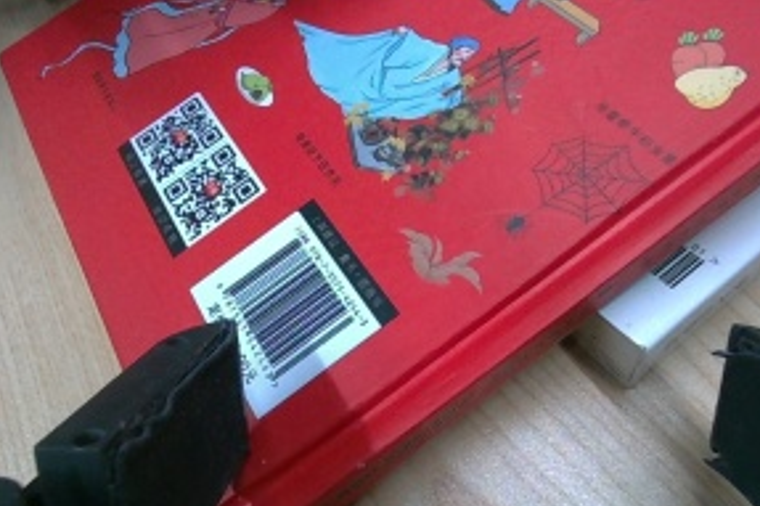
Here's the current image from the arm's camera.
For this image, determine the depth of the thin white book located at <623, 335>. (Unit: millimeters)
107 mm
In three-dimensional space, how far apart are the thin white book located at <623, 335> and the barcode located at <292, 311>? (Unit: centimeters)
6.0 cm
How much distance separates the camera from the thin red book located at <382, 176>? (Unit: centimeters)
10.2 cm
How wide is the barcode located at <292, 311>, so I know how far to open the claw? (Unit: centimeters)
1.4 cm
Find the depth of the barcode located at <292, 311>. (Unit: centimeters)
9.5 cm
